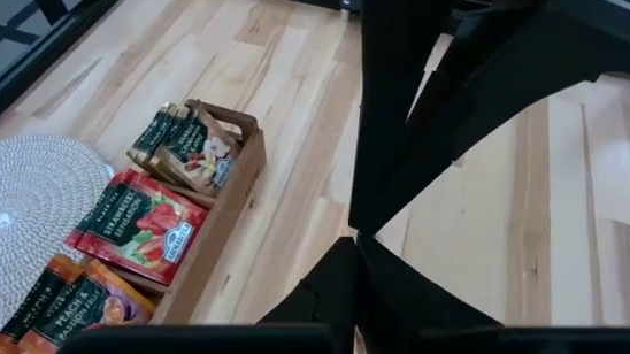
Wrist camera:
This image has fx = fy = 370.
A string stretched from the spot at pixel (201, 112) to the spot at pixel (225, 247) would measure 12.0cm.
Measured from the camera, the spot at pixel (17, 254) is 31.6cm away.
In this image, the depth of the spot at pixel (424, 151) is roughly 9.7cm.
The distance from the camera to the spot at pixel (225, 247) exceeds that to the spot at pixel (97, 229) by 7.2cm.
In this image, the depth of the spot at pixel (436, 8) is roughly 7.3cm.
